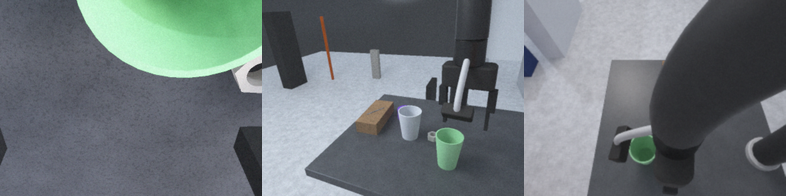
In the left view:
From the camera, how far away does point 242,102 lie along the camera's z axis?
236 millimetres

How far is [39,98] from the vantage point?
0.760ft

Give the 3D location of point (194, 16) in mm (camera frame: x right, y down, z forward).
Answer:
(27, -35, 118)

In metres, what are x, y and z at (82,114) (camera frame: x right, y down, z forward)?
(-0.043, 0.015, 0.245)

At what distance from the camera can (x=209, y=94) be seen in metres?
0.230

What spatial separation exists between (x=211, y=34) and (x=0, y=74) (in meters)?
0.172

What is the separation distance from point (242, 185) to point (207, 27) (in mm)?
249

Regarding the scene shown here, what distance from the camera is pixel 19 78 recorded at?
21.8cm

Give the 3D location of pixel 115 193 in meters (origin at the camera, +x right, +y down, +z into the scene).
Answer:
(-0.018, 0.106, 0.325)

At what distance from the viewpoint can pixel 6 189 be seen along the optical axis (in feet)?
1.057

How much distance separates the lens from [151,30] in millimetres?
111

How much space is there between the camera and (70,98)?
0.232 m

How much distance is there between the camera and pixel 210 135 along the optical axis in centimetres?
26.2

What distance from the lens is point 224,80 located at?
220 millimetres
